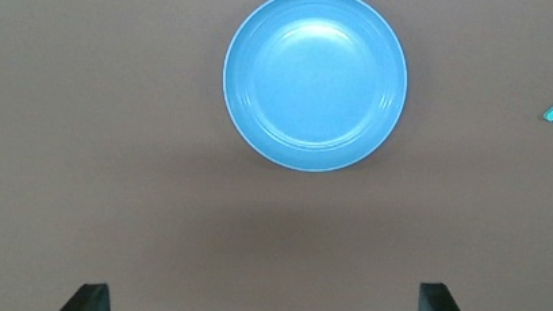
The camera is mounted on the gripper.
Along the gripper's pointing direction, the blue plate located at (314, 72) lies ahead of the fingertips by 42.2 cm.
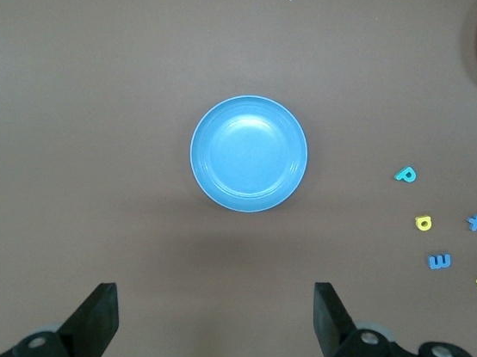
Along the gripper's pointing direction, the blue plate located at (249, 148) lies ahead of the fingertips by 42.1 cm.
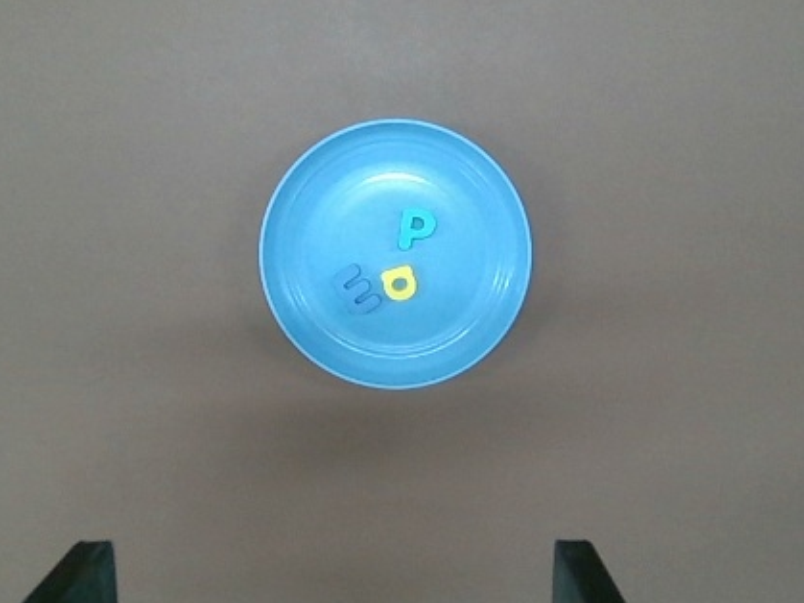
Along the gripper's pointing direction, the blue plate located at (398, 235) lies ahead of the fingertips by 39.8 cm.
